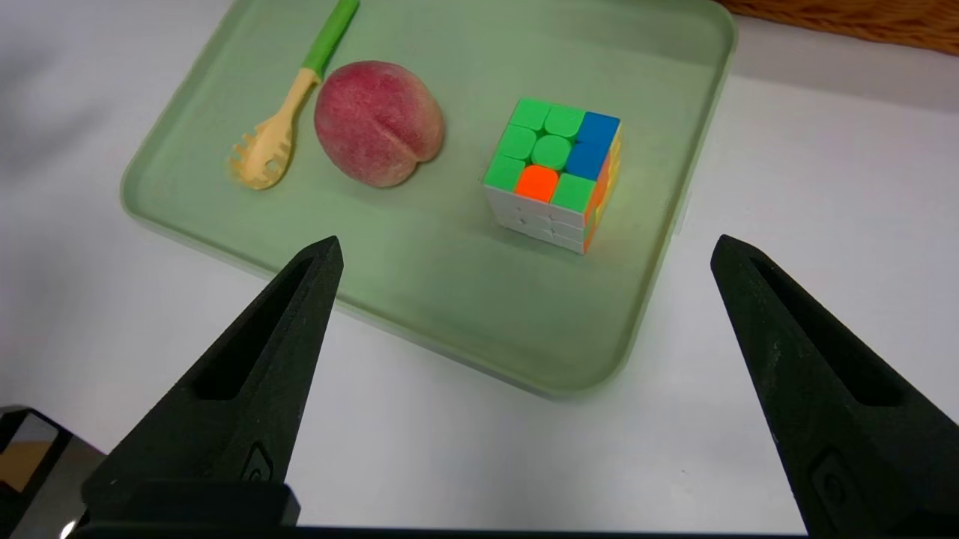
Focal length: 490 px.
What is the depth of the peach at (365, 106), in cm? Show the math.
Real size ~ 6.9 cm
Opposite edges: (337, 70), (414, 169)
Size in pixels = sqrt((414 - 337)**2 + (169 - 70)**2) = 125 px
Distance = focal length * real size / size in pixels = 490 * 6.9 / 125 = 27.0 cm
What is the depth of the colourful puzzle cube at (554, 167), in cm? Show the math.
Real size ~ 7.2 cm
Opposite edges: (529, 235), (576, 108)
Size in pixels = sqrt((576 - 529)**2 + (235 - 108)**2) = 135 px
Distance = focal length * real size / size in pixels = 490 * 7.2 / 135 = 26.1 cm
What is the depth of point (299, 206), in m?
0.333
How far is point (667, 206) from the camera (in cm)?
28.0
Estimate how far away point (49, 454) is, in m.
0.319
